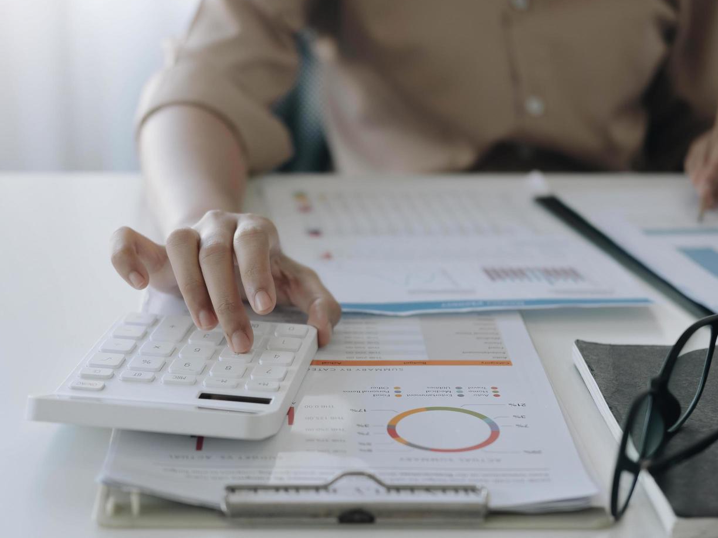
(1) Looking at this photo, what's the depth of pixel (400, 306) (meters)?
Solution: 0.668 m
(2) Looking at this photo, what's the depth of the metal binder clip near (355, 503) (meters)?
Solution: 0.476 m
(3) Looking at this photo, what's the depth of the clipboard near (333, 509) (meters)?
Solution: 0.476 m
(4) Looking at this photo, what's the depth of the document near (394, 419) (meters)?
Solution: 0.537 m
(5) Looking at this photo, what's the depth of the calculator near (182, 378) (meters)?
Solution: 0.536 m
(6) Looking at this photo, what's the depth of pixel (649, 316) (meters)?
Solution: 0.687 m
